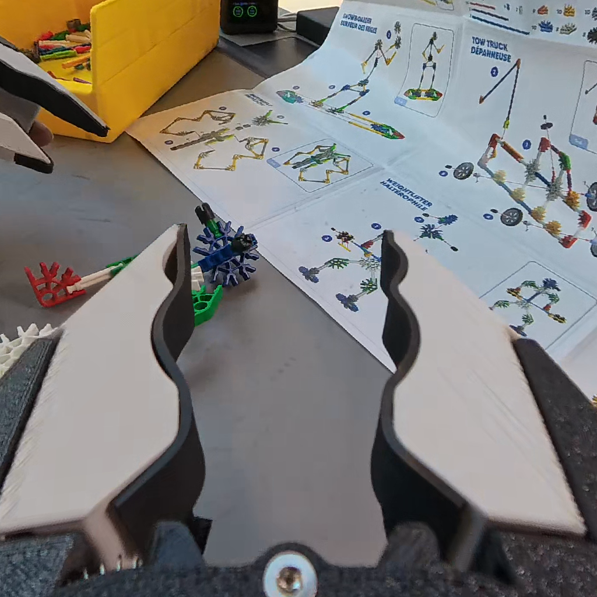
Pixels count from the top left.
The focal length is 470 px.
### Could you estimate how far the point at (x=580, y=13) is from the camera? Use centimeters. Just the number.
25.7

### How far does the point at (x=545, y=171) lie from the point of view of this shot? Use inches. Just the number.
12.7

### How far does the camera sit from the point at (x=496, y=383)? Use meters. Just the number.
0.084

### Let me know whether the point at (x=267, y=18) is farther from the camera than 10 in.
yes

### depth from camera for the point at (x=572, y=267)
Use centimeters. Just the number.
30.0

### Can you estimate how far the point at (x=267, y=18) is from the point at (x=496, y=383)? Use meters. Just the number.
0.631

